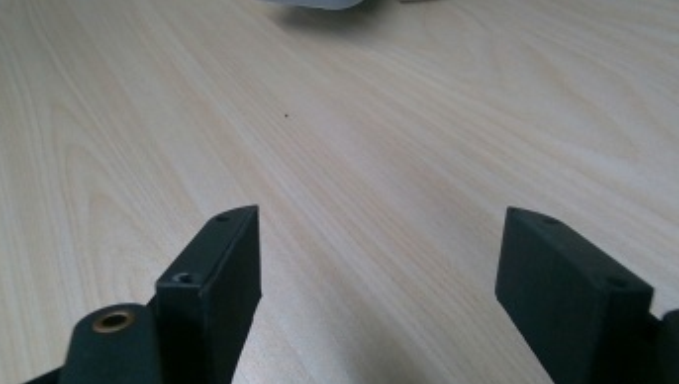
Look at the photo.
<question>depth from camera for point (301, 80)
In centimetres, please. Format: JSON</question>
<answer>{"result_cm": 20.5}</answer>
<question>Say the depth of point (16, 26). In centimetres, please. Format: JSON</question>
<answer>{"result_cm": 30.1}</answer>
<question>Depth estimate for point (141, 262), please. In centimetres, please. Format: JSON</question>
<answer>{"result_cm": 16.9}</answer>
<question>Give the depth of point (198, 274) relative to the camera. In centimetres, please. Format: JSON</question>
<answer>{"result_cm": 7.0}</answer>
